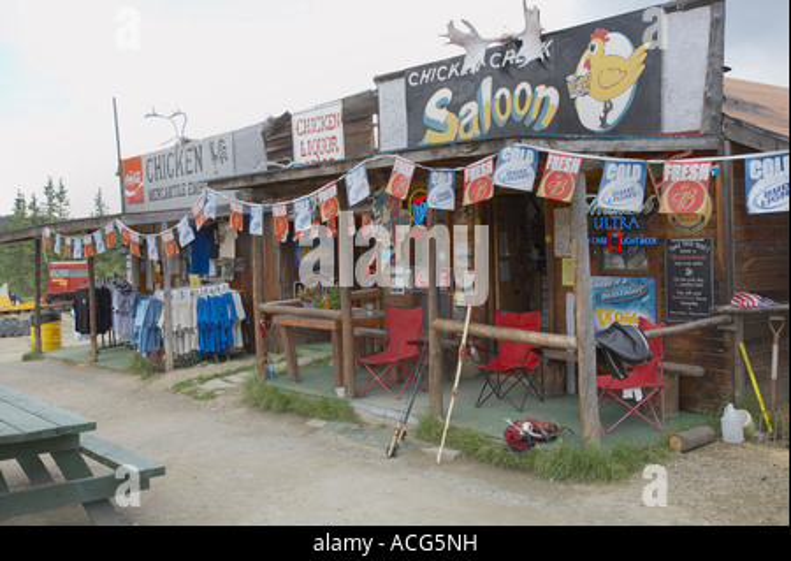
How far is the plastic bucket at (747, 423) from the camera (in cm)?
590.0
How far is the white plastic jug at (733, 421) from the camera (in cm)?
578.1
